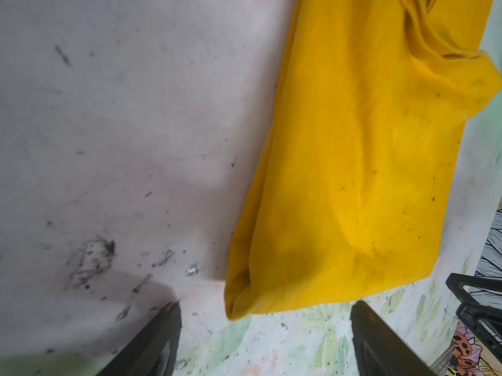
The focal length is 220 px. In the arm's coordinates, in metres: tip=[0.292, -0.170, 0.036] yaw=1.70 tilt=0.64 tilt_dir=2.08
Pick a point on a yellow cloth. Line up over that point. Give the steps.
Yellow cloth: pixel (381, 86)
Where the gripper would land: (261, 312)
Error right in the image ≈ 0.074 m
Error up in the image ≈ 0.092 m
Image right, in the arm's axes = (cos(yaw), sin(yaw)) = (cos(1.70), sin(1.70)) = (-0.129, 0.992)
Image up, in the arm's axes = (-sin(yaw), cos(yaw)) = (-0.992, -0.129)
Move = error right × image right + error up × image up = 0.074 × (-0.129, 0.992) + 0.092 × (-0.992, -0.129) = (-0.101, 0.062) m
Goal = tip + move = (0.292, -0.170) + (-0.101, 0.062) = (0.191, -0.108) m
Length of the move = √((-0.101)² + 0.062²) = 0.119 m
Lined up already (within 0.02 m)? 0.119 ≥ 0.02, so no
